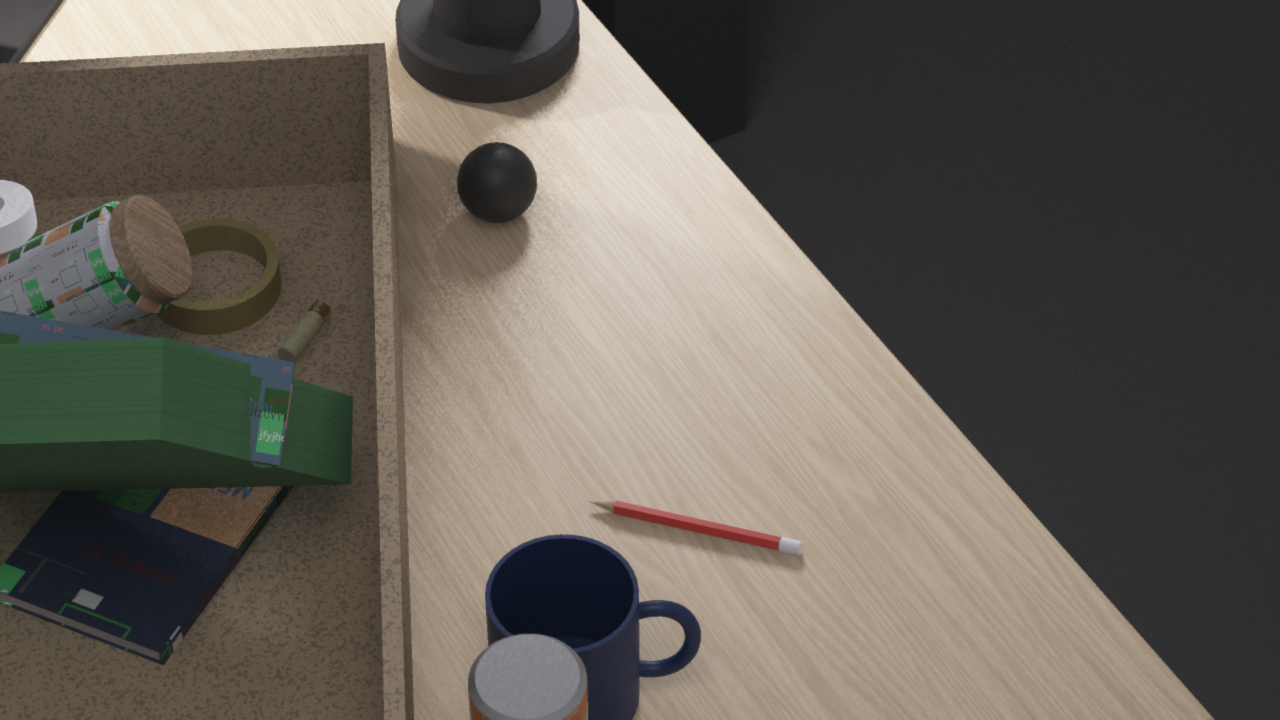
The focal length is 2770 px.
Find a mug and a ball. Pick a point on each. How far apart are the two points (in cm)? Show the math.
Mug: pixel (584, 611), depth: about 167.7 cm
Ball: pixel (496, 182), depth: about 192.1 cm
Difference across the image: about 28.3 cm
Depth difference = 192.1 - 167.7 = 24.4 cm
Distance = sqrt(difference across the image^2 + depth difference^2) = sqrt(28.3^2 + 24.4^2) = 37.4 cm
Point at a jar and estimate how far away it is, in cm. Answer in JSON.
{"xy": [100, 267], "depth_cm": 176.1}
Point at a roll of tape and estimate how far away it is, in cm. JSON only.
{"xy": [236, 306], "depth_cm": 186.7}
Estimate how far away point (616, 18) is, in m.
3.013
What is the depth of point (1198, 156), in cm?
320.7
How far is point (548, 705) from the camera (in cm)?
151.4
